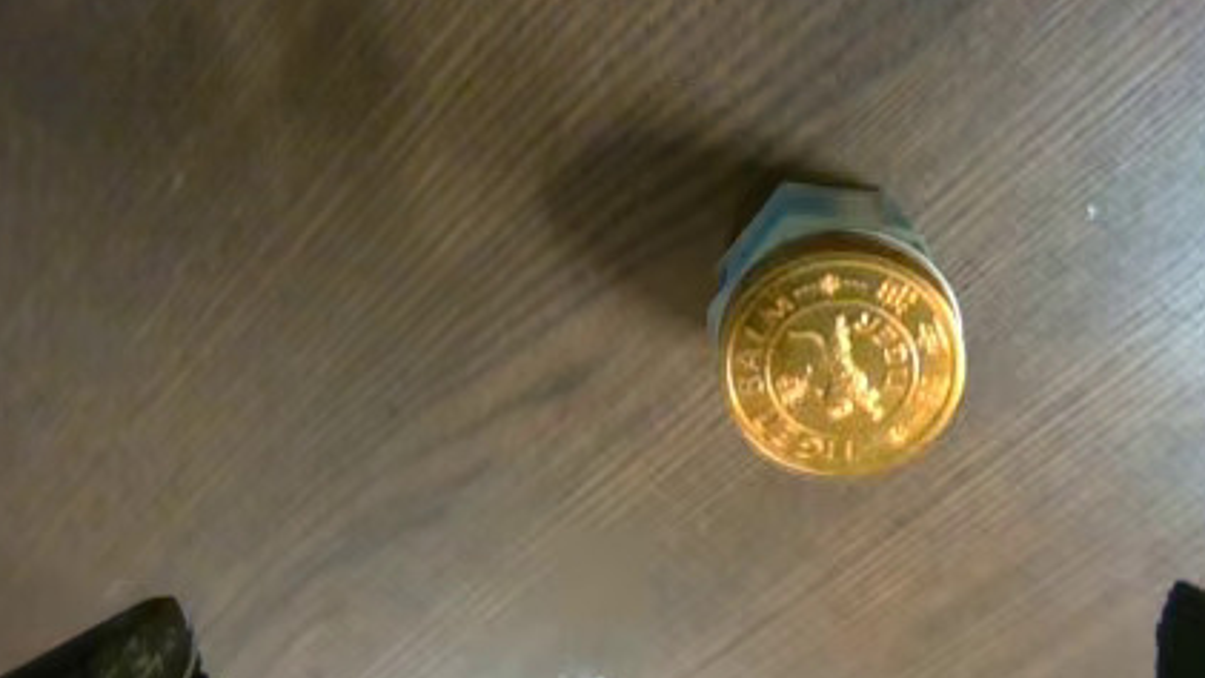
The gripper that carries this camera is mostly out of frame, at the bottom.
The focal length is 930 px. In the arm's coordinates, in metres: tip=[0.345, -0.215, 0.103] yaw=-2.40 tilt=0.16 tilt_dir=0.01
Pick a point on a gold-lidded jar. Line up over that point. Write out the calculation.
Gold-lidded jar: pixel (831, 316)
Spot straight below the gripper: (705, 311)
Error right in the image: about 0.021 m
Error up in the image: about 0.017 m
Image right, in the arm's axes = (cos(yaw), sin(yaw)) = (cos(-2.40), sin(-2.40)) = (-0.737, -0.675)
Image up, in the arm's axes = (-sin(yaw), cos(yaw)) = (0.675, -0.737)
Move = error right * image right + error up * image up = 0.021 * (-0.737, -0.675) + 0.017 * (0.675, -0.737) = (-0.004, -0.027) m
New position = tip + move = (0.345, -0.215) + (-0.004, -0.027) = (0.341, -0.242) m
Length of the move = sqrt((-0.004)^2 + (-0.027)^2) = 0.027 m
Lined up to begin with (within 0.02 m)? 0.027 >= 0.02, so no
